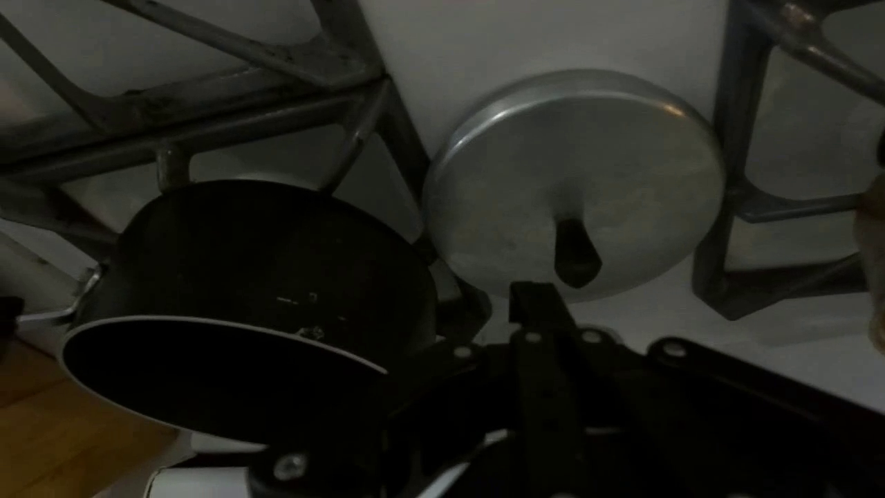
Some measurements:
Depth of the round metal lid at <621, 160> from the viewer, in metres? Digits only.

0.239

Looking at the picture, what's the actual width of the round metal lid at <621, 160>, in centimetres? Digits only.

14.7

